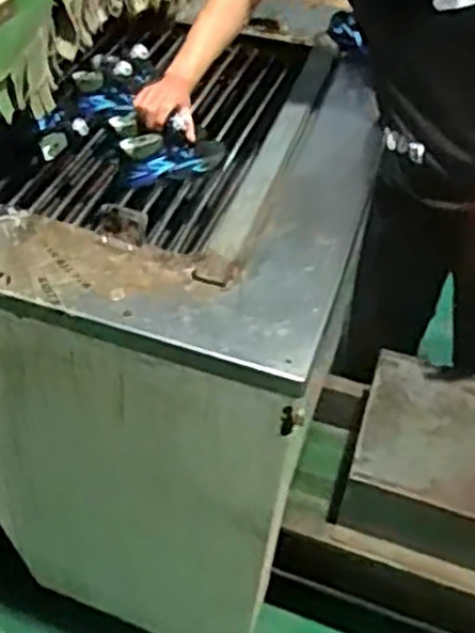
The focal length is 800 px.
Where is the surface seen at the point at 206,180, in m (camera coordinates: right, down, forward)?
(-0.055, -0.232, 1.353)

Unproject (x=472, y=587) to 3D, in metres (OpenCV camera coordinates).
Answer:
(0.385, 0.452, 1.466)

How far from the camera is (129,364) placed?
1.03m

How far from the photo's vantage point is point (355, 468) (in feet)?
4.63

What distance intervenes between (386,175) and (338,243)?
29.6 cm

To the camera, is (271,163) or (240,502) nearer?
(240,502)

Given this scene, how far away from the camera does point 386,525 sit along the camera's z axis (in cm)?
145.8

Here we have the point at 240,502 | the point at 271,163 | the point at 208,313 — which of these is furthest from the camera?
the point at 271,163

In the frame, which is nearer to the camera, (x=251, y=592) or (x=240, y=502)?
(x=240, y=502)

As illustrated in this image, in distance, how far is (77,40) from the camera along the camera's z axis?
1.23 metres

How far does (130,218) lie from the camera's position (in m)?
1.10

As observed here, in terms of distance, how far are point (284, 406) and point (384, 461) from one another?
496 mm

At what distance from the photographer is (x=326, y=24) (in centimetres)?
167.6

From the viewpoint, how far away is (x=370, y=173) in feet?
4.46

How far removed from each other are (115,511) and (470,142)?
0.82 metres

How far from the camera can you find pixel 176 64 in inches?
53.46

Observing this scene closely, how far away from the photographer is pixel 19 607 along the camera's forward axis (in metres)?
1.56

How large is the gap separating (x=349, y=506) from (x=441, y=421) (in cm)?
22.6

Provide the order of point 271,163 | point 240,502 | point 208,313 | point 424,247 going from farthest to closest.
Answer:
1. point 424,247
2. point 271,163
3. point 240,502
4. point 208,313

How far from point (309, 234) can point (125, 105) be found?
1.552 ft

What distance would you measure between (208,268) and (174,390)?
0.560 ft

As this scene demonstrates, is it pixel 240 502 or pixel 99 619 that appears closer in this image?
pixel 240 502

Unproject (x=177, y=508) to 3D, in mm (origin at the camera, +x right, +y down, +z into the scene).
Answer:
(-94, 287, 1230)
